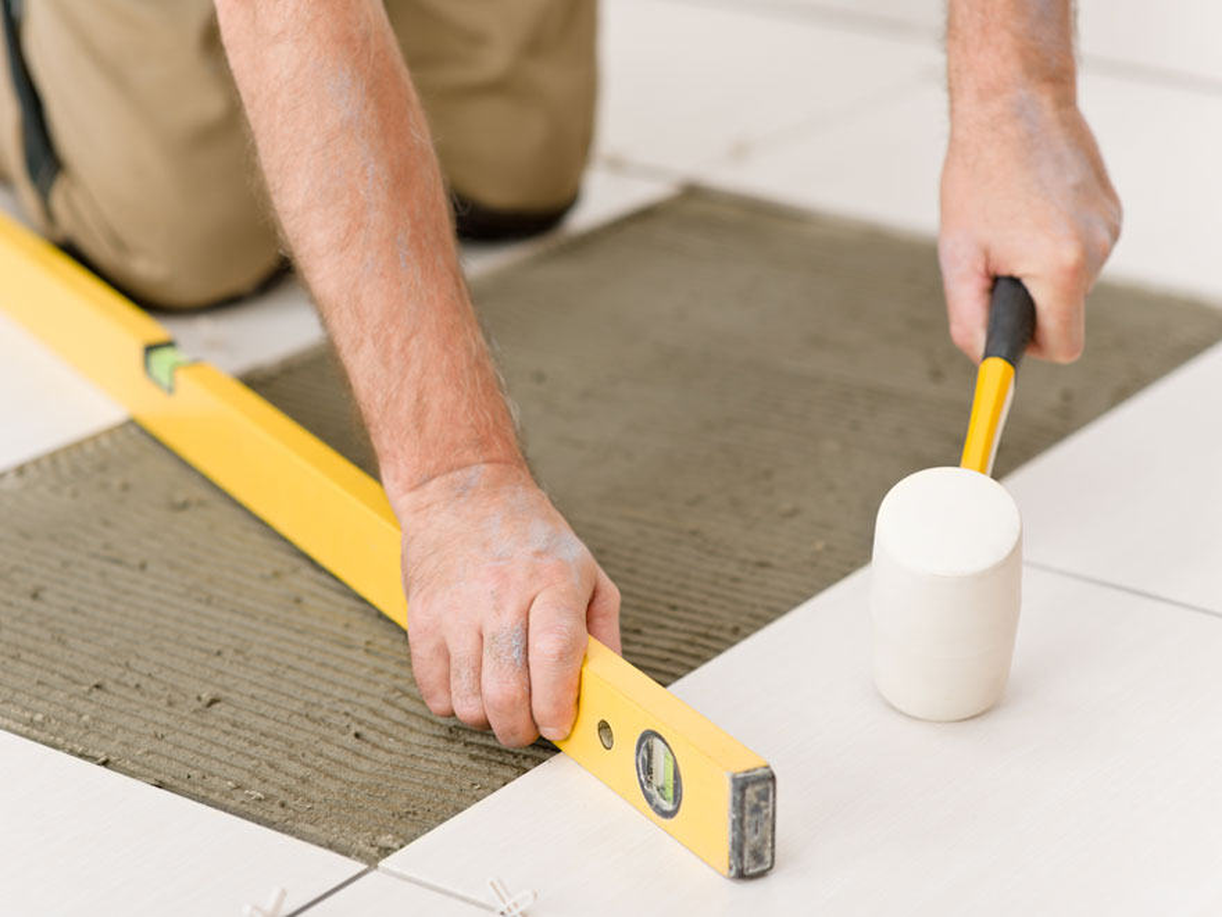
How far away does the rubber mallet sit from the point where this was shot?
(A) 557mm
(B) 1091mm
Answer: B
